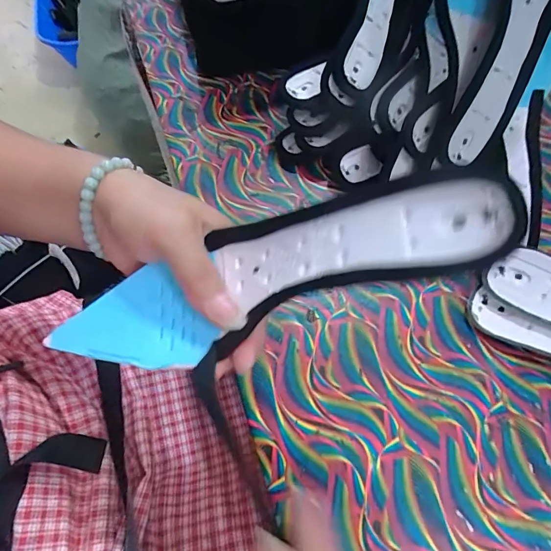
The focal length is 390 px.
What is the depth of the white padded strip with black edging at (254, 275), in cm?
20.2
